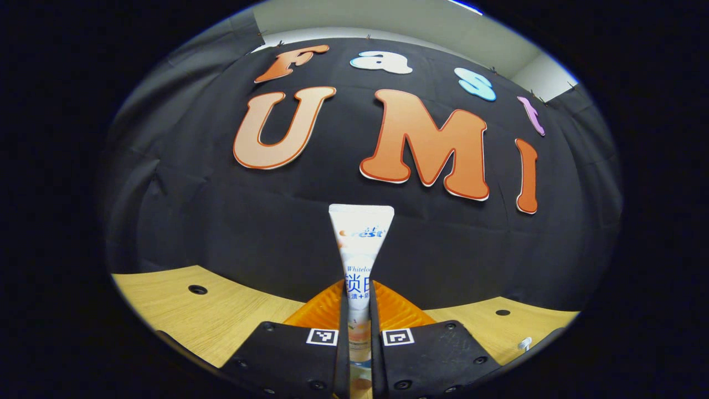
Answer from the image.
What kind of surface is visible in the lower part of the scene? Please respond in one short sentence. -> A light wood-coloured tabletop is visible.
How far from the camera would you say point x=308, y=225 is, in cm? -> 43.1 cm
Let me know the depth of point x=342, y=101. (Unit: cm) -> 44.0 cm
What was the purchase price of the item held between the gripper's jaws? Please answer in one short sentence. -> The price cannot be determined from the photo.
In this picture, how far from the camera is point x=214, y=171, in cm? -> 44.5 cm
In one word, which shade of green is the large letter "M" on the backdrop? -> Orange.
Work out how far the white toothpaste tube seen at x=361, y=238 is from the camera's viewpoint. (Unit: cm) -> 10.7 cm
